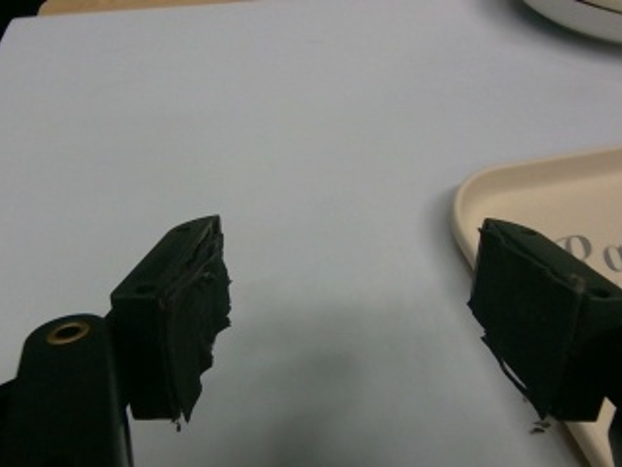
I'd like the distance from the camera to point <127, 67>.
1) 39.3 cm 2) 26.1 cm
2
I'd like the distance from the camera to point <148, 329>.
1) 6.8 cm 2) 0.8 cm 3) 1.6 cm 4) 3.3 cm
1
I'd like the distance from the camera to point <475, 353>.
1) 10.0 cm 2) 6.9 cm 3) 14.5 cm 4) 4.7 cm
3
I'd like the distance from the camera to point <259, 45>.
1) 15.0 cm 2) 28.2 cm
2
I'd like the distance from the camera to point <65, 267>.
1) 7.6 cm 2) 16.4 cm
2
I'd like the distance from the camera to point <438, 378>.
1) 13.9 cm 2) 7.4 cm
1
